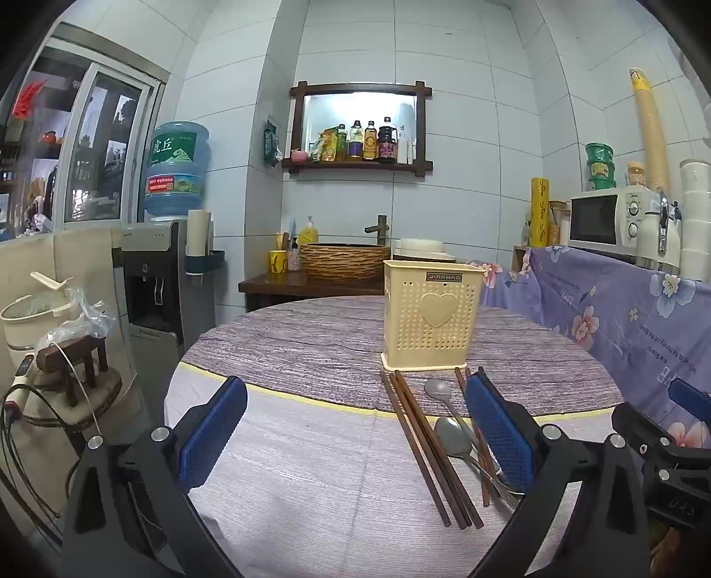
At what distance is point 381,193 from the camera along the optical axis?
4.328 ft

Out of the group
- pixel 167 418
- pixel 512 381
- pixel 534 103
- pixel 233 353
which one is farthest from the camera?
pixel 534 103

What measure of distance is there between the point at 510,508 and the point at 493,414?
0.162 m

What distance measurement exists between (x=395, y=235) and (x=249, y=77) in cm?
108.3

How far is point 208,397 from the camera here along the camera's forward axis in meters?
0.285

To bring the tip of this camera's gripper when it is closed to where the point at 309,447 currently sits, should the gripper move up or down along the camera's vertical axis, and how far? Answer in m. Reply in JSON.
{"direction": "down", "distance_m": 0.106}

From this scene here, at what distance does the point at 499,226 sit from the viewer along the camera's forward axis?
50.88 inches

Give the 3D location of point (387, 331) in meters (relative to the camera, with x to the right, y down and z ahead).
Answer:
(0.045, 0.048, 0.390)

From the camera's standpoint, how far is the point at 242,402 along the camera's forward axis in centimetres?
10.1

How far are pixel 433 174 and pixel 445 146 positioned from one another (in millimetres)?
186

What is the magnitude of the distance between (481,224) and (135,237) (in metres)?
1.603

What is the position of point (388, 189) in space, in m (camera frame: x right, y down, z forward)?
(0.164, -0.555, 1.311)

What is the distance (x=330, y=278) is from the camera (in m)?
1.027

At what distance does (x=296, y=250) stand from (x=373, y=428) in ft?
3.689

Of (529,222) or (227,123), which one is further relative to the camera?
(529,222)

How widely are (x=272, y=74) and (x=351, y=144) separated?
0.559 meters

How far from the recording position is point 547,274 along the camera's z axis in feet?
3.159

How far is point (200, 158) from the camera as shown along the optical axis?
868 millimetres

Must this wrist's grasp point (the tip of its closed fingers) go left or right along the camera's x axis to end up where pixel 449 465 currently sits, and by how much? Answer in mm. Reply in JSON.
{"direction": "right", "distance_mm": 81}

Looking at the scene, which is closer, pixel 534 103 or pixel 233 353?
pixel 233 353

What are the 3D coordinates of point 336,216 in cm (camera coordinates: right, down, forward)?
(-10.0, -42.1, 136.5)

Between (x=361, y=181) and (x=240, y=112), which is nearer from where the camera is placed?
(x=240, y=112)

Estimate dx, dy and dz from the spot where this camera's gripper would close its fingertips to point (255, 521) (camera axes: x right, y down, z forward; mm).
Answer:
(-72, 126, 7)

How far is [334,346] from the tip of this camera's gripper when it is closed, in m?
0.337

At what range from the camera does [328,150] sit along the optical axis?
3.968 ft

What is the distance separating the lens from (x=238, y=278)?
1.065 m

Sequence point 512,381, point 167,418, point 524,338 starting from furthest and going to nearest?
point 524,338
point 512,381
point 167,418
